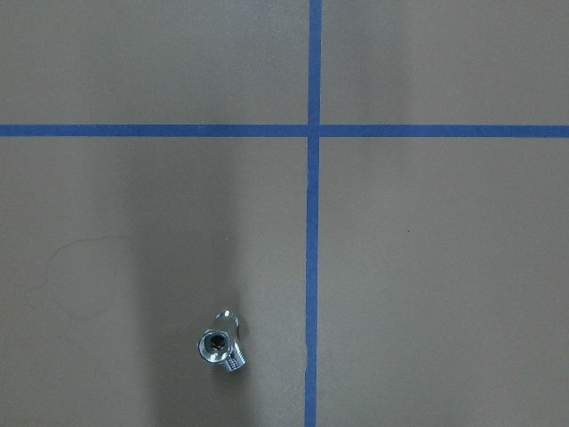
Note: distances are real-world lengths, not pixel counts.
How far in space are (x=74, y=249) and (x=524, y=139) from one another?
392mm

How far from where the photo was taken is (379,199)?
34.5 centimetres

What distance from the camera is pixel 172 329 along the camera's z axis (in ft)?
1.165

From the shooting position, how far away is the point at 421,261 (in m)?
0.348

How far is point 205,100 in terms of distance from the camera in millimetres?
342

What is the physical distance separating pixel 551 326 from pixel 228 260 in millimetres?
283

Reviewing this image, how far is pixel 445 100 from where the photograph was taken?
33.9cm

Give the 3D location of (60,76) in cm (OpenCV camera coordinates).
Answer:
(-18.8, -11.4, 34.3)

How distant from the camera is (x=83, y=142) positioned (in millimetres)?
346

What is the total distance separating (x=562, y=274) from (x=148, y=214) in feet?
1.168

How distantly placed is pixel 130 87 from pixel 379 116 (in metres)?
0.209

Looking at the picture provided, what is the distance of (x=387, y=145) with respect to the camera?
0.343 m

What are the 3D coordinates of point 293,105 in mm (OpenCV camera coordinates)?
(8, -89, 342)

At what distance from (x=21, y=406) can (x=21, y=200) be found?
183 mm

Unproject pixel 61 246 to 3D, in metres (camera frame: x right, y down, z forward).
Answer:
(-0.192, 0.030, 0.352)

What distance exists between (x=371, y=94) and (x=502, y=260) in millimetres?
179

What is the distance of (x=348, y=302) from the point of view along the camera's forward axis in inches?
13.82

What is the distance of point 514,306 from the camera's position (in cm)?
35.0
